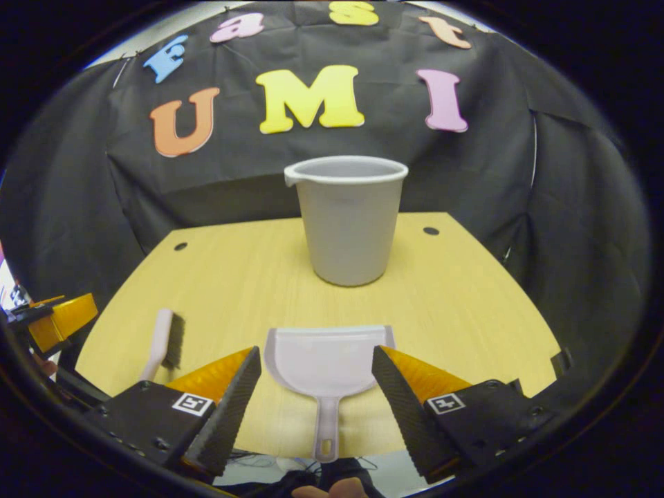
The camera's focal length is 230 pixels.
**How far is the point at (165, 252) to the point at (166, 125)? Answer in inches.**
Approx. 22.4 in

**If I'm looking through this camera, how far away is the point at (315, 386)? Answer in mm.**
Approx. 258 mm

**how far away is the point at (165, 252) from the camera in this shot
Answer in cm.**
Approx. 66.2 cm

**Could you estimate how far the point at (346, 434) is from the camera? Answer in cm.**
Approx. 19.5 cm

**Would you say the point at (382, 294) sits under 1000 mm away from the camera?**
Yes

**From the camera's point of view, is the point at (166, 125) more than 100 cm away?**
No

